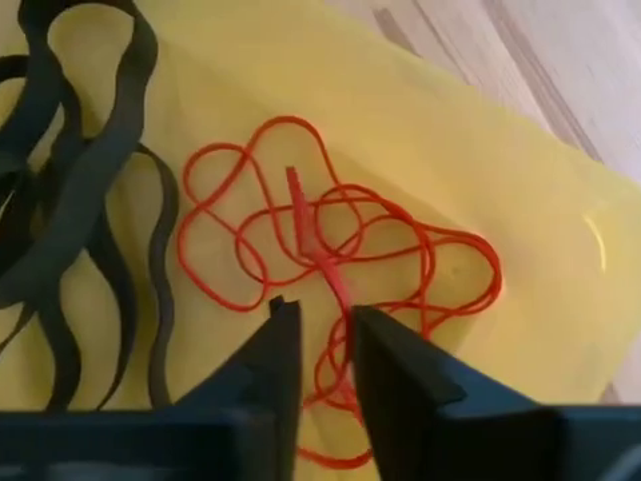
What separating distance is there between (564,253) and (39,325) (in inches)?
8.28

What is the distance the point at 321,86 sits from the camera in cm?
18.4

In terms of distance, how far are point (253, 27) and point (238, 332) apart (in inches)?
5.08

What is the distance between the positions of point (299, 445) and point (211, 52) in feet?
0.54

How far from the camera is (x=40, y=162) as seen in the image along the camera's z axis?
157 millimetres

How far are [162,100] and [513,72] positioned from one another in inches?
5.85

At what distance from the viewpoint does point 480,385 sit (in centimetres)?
6.6

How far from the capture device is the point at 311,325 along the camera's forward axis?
0.17 m

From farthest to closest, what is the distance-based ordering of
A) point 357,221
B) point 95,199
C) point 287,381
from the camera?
point 357,221
point 95,199
point 287,381

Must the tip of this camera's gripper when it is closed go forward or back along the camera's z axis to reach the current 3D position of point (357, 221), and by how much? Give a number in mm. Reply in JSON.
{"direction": "forward", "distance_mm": 65}

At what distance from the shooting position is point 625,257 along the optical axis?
0.18 meters

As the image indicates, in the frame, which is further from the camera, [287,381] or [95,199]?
[95,199]

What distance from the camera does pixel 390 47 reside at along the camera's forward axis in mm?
188

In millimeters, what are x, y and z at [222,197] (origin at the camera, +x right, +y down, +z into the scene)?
(-40, -18, 175)

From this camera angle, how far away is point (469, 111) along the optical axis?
0.606 feet

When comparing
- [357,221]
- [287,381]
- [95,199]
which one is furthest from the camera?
[357,221]

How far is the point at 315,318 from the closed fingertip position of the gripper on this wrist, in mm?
61

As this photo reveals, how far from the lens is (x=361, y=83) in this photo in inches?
7.29

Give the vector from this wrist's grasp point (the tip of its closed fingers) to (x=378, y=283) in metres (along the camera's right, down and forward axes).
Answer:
(0.020, -0.002, 0.063)

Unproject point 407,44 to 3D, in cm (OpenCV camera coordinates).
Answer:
(3.7, -8.4, 18.9)

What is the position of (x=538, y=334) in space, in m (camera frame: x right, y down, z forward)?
(0.082, 0.036, 0.170)

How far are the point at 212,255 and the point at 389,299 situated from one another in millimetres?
71

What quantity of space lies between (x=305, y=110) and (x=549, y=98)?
10.2 cm

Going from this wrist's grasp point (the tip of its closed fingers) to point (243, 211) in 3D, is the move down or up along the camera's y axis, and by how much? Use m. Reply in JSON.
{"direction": "up", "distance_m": 0.030}

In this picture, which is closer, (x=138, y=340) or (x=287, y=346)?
(x=287, y=346)

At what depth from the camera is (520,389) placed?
0.17m

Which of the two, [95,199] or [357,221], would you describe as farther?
[357,221]
